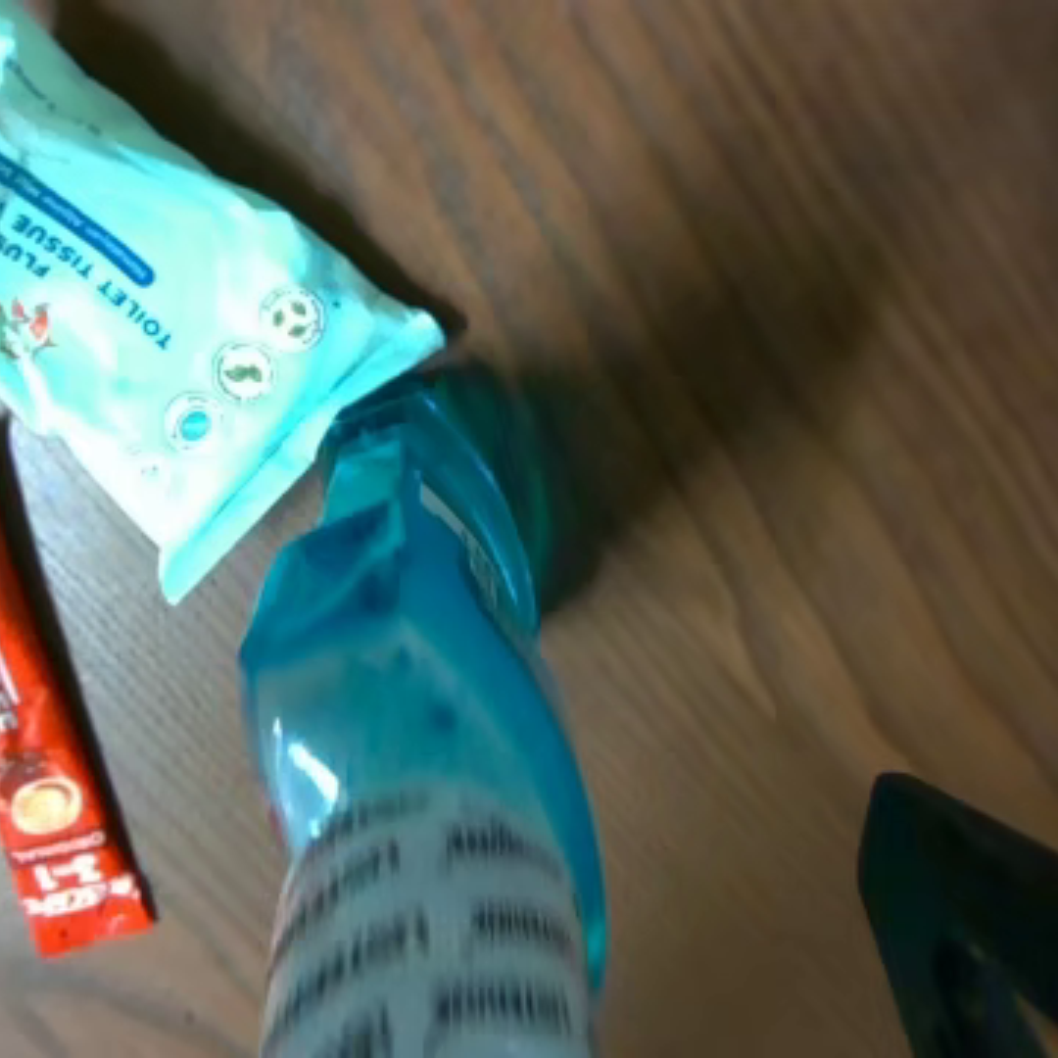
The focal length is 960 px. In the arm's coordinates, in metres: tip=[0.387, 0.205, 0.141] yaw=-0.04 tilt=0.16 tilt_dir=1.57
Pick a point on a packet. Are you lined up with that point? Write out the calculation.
Packet: at (168, 324)
Going straight down, the gripper lands at: (389, 875)
Offset right in the image ≈ -0.050 m
Offset up in the image ≈ 0.046 m
Image right, in the arm's axes = (cos(yaw), sin(yaw)) = (cos(-0.04), sin(-0.04)) = (0.999, -0.040)
Image up, in the arm's axes = (-sin(yaw), cos(yaw)) = (0.040, 0.999)
Move = offset right · image right + offset up · image up = -0.050 · (0.999, -0.040) + 0.046 · (0.040, 0.999) = (-0.048, 0.048) m
New position = tip + move = (0.387, 0.205) + (-0.048, 0.048) = (0.339, 0.253) m
Distance to move = √((-0.048)² + 0.048²) = 0.068 m
Lined up (within 0.02 m)? 0.068 ≥ 0.02, so no
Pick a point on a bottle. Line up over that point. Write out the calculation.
Bottle: at (442, 921)
Going straight down, the gripper lands at: (389, 875)
Offset right in the image ≈ 0.005 m
Offset up in the image ≈ 0.003 m
Image right, in the arm's axes = (cos(yaw), sin(yaw)) = (cos(-0.04), sin(-0.04)) = (0.999, -0.040)
Image up, in the arm's axes = (-sin(yaw), cos(yaw)) = (0.040, 0.999)
Move = offset right · image right + offset up · image up = 0.005 · (0.999, -0.040) + 0.003 · (0.040, 0.999) = (0.005, 0.003) m
New position = tip + move = (0.387, 0.205) + (0.005, 0.003) = (0.392, 0.208) m
Distance to move = √(0.005² + 0.003²) = 0.006 m
Lined up before moving (within 0.02 m)? 0.006 < 0.02, so yes
